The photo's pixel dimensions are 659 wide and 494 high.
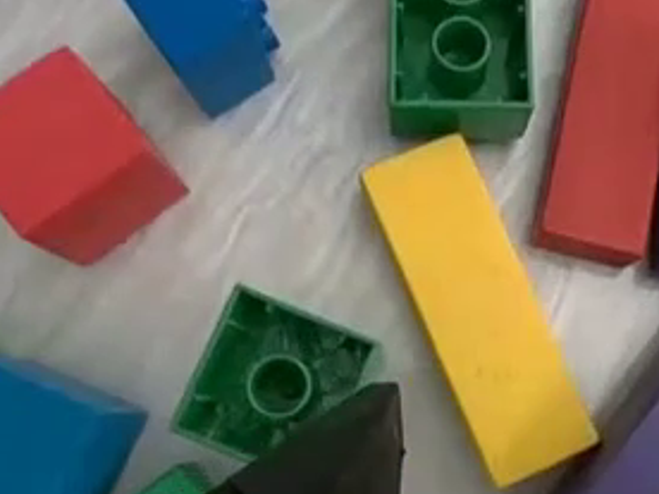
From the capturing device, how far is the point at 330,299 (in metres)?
0.18

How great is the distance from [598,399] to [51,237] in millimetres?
124

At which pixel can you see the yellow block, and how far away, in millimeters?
[476, 309], 167 millimeters

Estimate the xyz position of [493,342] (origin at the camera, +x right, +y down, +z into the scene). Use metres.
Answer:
(0.036, 0.021, 0.165)

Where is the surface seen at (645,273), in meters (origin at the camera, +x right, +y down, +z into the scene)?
(0.077, 0.006, 0.178)

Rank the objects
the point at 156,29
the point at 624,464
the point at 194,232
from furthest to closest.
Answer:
the point at 194,232 → the point at 156,29 → the point at 624,464

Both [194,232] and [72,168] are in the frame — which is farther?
[194,232]

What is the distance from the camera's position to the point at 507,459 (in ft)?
0.52

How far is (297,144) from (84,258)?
55mm

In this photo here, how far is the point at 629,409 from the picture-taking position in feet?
0.54

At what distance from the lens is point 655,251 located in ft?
0.57

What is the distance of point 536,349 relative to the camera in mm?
164

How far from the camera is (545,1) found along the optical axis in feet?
0.65

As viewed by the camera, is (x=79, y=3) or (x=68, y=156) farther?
(x=79, y=3)

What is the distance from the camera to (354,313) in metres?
0.18

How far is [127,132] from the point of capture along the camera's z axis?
0.553ft

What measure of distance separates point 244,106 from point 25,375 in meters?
0.08

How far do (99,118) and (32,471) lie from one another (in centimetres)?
7.0
